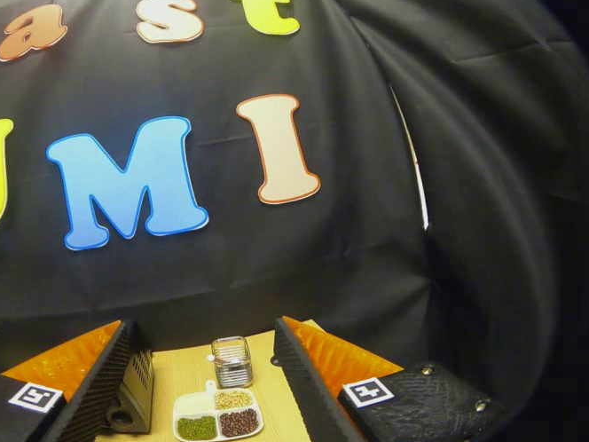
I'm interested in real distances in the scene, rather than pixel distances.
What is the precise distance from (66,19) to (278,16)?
2.134 ft

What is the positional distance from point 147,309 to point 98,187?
34.0 centimetres

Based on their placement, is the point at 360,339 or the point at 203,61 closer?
the point at 203,61

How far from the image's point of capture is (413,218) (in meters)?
0.812

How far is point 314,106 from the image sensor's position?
2.359 ft

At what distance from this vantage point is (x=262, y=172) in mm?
665

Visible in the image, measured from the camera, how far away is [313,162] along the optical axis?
72.1cm

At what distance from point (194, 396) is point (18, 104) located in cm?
85.7

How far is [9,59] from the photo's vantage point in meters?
0.328

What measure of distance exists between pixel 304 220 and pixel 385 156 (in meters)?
0.324

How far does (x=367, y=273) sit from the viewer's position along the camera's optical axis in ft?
2.579

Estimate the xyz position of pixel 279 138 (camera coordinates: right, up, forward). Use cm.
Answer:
(-2.8, 22.9, 67.6)

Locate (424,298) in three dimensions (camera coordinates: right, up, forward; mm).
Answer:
(449, -279, 837)

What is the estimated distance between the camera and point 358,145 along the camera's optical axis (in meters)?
0.759

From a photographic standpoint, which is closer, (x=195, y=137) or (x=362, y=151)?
(x=195, y=137)

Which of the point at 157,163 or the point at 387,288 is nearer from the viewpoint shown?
the point at 157,163

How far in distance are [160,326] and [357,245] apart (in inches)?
22.10

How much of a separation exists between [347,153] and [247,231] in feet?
1.185

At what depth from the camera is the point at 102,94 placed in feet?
1.580

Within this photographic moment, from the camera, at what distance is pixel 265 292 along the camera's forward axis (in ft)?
2.266

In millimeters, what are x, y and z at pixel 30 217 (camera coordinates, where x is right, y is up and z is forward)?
(-567, 0, 424)
